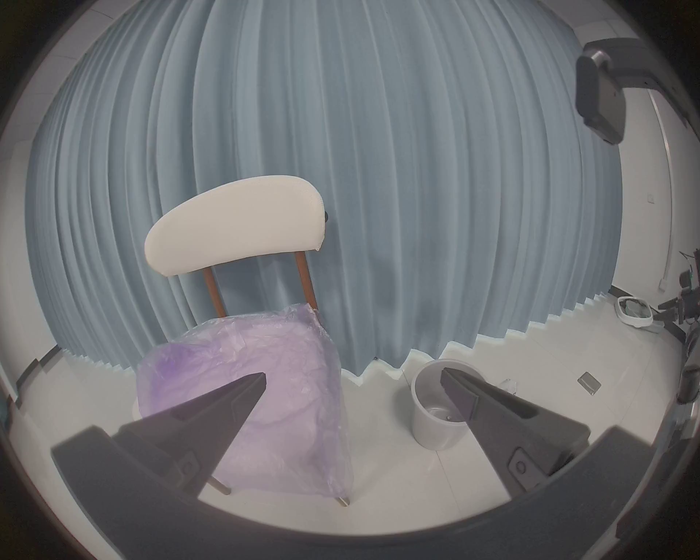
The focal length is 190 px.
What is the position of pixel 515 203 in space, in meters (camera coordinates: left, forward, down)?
(-0.683, 0.587, -0.317)

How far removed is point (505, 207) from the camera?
61.4 cm

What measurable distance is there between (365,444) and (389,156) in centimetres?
89.5

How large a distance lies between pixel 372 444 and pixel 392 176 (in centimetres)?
83.4

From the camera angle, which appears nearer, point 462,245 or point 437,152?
point 437,152

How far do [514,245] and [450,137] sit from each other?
0.525 metres

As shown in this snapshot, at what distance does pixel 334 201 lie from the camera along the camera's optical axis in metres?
0.495

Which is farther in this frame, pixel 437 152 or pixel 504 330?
pixel 504 330

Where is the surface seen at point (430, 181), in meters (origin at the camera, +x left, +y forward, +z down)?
(-0.266, 0.549, -0.328)

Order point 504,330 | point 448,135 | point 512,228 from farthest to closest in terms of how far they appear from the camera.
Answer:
point 504,330, point 512,228, point 448,135

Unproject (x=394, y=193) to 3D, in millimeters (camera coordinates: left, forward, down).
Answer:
(-127, 499, -246)

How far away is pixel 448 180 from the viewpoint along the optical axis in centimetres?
51.0

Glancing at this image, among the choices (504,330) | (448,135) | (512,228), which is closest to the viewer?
(448,135)

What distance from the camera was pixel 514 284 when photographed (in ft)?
2.261

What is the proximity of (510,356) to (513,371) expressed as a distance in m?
0.104

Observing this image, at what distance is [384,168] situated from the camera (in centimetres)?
48.6

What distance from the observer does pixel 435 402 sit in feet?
1.949

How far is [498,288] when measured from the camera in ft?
2.418

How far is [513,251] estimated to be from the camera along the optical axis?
65.2cm

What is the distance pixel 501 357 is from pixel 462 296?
38.5cm

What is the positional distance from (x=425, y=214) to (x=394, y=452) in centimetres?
79.8

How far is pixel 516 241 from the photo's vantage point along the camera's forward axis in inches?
24.96

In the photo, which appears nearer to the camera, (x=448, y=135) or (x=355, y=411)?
(x=448, y=135)
